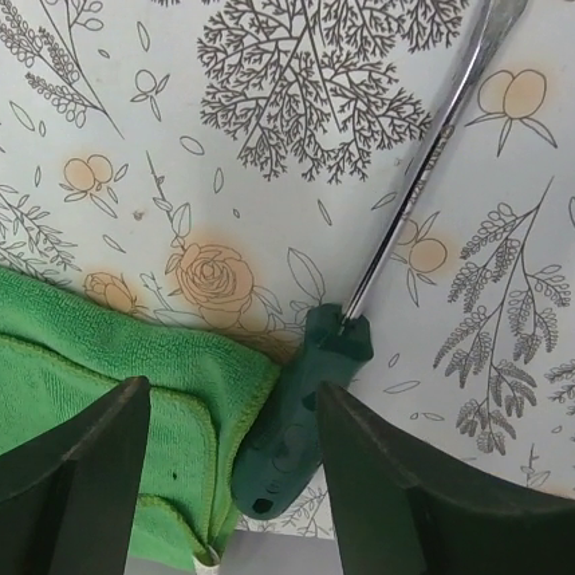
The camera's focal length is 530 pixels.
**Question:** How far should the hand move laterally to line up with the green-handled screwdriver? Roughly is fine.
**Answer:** Right: 16 millimeters.

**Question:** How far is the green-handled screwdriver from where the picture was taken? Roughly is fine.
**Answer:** 183 millimeters.

